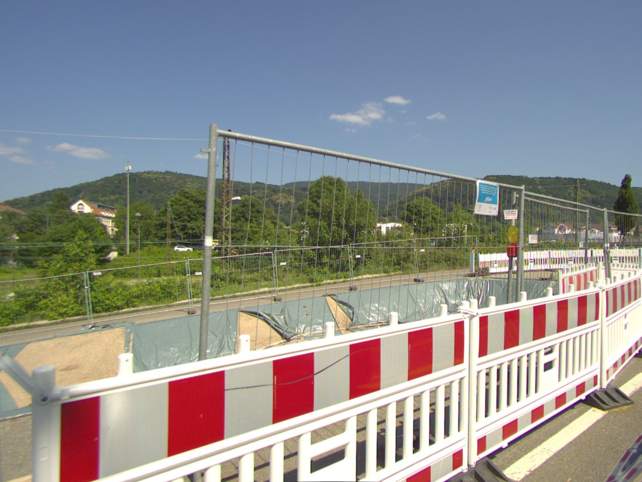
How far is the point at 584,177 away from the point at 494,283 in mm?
43923

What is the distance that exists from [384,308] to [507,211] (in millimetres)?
12679

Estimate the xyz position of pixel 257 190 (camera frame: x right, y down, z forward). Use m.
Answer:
(-0.36, -0.27, 2.27)

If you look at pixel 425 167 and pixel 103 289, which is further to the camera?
pixel 103 289

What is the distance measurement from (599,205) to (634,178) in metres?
29.4

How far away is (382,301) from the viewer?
1656cm

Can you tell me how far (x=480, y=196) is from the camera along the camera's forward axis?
3.43 meters

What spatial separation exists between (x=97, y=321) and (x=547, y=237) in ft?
86.1

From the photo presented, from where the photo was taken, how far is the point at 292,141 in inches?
94.7

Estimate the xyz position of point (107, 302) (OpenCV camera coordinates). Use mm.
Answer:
(-9579, 2660, 18307)

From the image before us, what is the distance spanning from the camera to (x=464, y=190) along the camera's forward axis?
3.40 meters

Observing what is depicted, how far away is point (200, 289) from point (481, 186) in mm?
19113

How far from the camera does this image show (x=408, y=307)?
16677mm

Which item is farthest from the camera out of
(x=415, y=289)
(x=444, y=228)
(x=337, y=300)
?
(x=444, y=228)

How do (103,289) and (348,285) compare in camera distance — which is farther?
(103,289)

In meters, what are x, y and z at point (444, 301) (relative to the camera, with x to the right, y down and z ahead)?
(5.52, 2.58, 17.59)

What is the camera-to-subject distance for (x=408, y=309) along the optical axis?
16.6 meters

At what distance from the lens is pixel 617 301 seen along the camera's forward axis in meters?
4.35

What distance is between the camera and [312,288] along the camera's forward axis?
20.0m

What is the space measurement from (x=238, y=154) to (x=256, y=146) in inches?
4.2

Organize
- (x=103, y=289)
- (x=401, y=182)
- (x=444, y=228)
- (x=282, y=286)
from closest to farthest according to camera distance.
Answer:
(x=401, y=182), (x=103, y=289), (x=282, y=286), (x=444, y=228)

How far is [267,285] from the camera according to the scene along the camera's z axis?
21588 mm

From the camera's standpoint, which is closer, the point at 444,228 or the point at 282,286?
the point at 282,286
